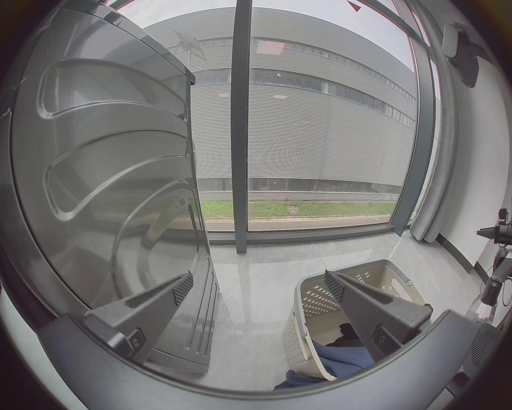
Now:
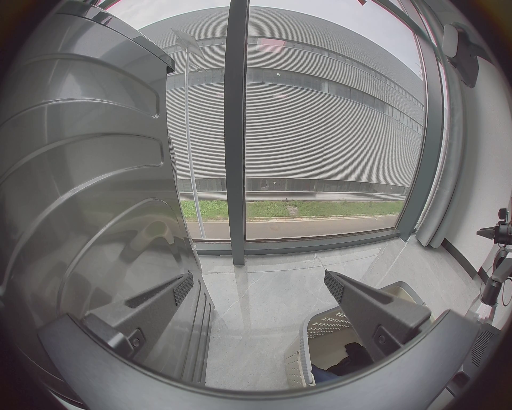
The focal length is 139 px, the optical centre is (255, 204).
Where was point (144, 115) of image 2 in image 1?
[177, 119]
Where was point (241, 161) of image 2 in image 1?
[244, 160]
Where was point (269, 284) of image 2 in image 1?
[269, 270]
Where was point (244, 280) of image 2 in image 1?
[246, 266]
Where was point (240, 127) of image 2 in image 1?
[244, 129]
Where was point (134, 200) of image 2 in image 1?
[171, 179]
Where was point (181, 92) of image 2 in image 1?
[192, 96]
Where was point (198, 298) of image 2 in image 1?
[207, 273]
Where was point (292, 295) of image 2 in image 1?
[289, 279]
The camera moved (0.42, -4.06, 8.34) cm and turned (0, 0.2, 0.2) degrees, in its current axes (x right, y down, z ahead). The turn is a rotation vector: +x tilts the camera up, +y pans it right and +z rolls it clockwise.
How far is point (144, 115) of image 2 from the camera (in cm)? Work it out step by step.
Match in image 1: (177, 119)
Lens distortion: too large to triangulate
Depth by eye ≈ 14.6 cm
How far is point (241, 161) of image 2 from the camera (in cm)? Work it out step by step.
Match in image 1: (244, 160)
Lens distortion: small
With the camera's turn undone = (244, 160) rotated by (0, -0.2, -0.2) degrees = (243, 160)
Shift in x = 243 − 241 = 2 px, too small to triangulate
Depth by eye ≈ 50.7 cm
